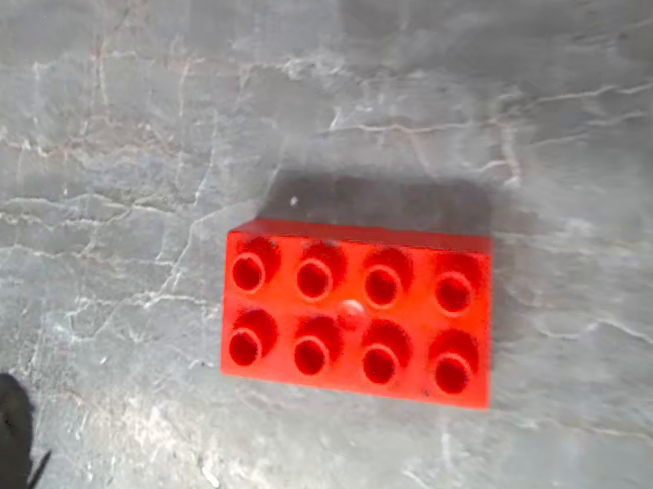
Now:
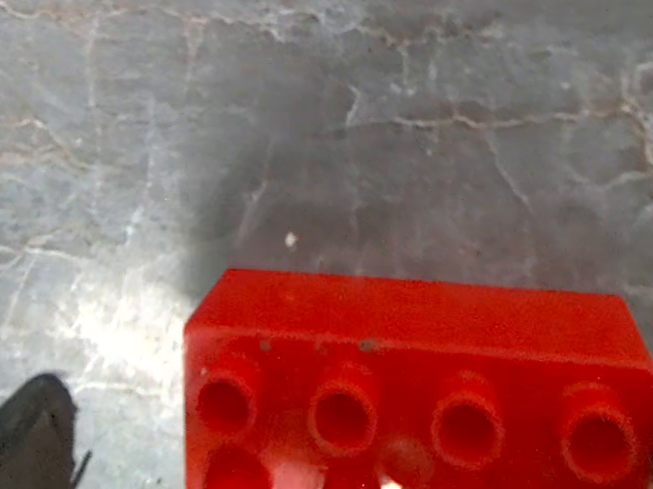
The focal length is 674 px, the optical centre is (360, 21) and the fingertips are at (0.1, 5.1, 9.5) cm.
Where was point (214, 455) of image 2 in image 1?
[241, 308]
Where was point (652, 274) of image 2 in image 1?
[509, 225]
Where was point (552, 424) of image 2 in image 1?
[427, 282]
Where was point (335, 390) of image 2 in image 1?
[309, 264]
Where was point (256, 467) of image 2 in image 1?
[264, 314]
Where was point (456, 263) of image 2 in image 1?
[393, 216]
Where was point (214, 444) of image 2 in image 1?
[241, 300]
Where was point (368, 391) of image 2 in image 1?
[327, 264]
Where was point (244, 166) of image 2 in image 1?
[269, 154]
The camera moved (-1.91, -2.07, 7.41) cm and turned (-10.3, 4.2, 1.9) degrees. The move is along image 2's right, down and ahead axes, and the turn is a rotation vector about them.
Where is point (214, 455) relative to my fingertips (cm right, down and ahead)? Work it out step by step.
In image 1: (241, 308)
Lens distortion: small
Corrected for the turn = (241, 308) rotated by (10.3, -4.2, -1.9) degrees = (205, 181)
Shift in y = 181 - 455 = -274 px
Pixels from centre = 181 - 21 = 160 px
Depth = (focal length · move down - pixels from centre · move ahead) / shift = (674 · (-2.07) - 160 · 7.41) / (-274) = (-1395.18 - 1185.6) / (-274) = -2580.78 / (-274) = 9.4 cm
Right of the camera ≈ -2.0 cm
Down from the camera ≈ 5.7 cm
From the fingertips = (right, down, depth) - fingertips = (-2.0, 5.7, 9.4) - (0.1, 5.1, 9.5) = (-2.1, 0.6, -0.1) cm
Is that point where the fingertips would close? maybe
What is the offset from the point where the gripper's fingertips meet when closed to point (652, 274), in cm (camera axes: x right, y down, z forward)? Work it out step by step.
In image 1: (509, 225)
Lens distortion: small
Corrected for the turn = (509, 225) rotated by (10.3, -4.2, -1.9) degrees = (458, 92)
Shift in x = 458 - 652 = -194 px
Pixels from centre = 458 - 360 = 98 px
Depth = (focal length · move right - pixels from centre · move ahead) / shift = (674 · (-1.91) - 98 · 7.41) / (-194) = (-1287.34 - 726.18) / (-194) = -2013.52 / (-194) = 10.4 cm
Right of the camera ≈ 4.5 cm
Down from the camera ≈ 3.7 cm
From the fingertips = (right, down, depth) - fingertips = (4.5, 3.7, 10.4) - (0.1, 5.1, 9.5) = (4.4, -1.4, 0.9) cm
Is that point where the fingertips would close? maybe
